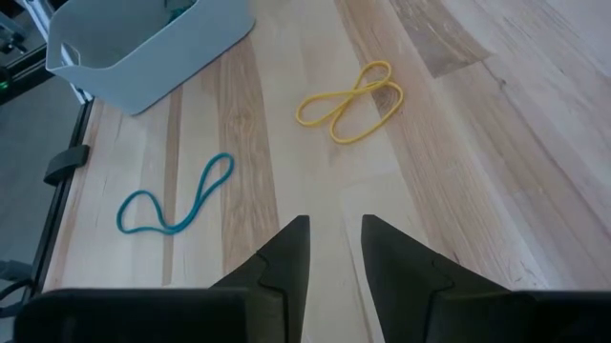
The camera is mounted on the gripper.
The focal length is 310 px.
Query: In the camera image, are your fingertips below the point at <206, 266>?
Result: no
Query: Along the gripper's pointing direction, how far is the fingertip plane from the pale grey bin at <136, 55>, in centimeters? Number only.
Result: 21.0
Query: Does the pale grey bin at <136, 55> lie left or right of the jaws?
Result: left
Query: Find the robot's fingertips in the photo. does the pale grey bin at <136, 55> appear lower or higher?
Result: higher
